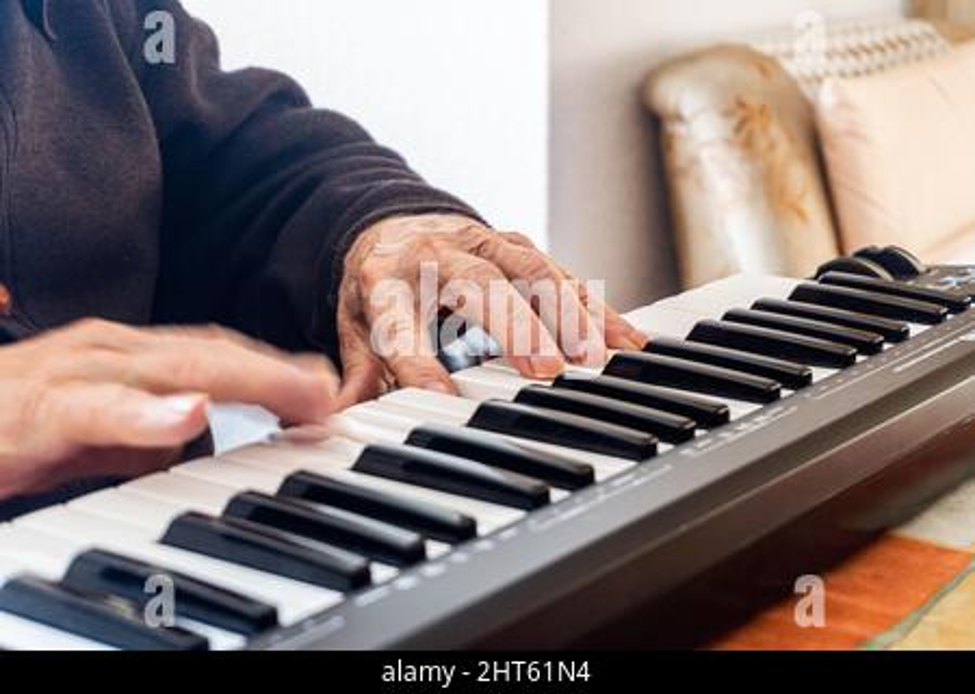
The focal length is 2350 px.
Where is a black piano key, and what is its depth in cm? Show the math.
Location: (183, 590)
Opposite edges: (72, 564), (276, 623)
Span in the image = √((276 − 72)² + (623 − 564)²) = 212 px
Physical span ≈ 7.9 cm
Distance from the camera = focal length × physical span / span in the image = 2350 × 7.9 / 212 = 87.6 cm
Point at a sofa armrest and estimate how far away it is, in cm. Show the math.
Location: (739, 165)
Opposite edges: (707, 48), (772, 272)
Span in the image = √((772 − 707)² + (272 − 48)²) = 233 px
Physical span ≈ 29.9 cm
Distance from the camera = focal length × physical span / span in the image = 2350 × 29.9 / 233 = 301.6 cm
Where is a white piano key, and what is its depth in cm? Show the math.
Location: (176, 560)
Opposite edges: (16, 521), (336, 603)
Span in the image = √((336 − 16)² + (603 − 521)²) = 330 px
Physical span ≈ 13.1 cm
Distance from the camera = focal length × physical span / span in the image = 2350 × 13.1 / 330 = 93.3 cm
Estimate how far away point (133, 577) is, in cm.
89.3
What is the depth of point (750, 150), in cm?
302.8
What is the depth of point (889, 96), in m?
3.225
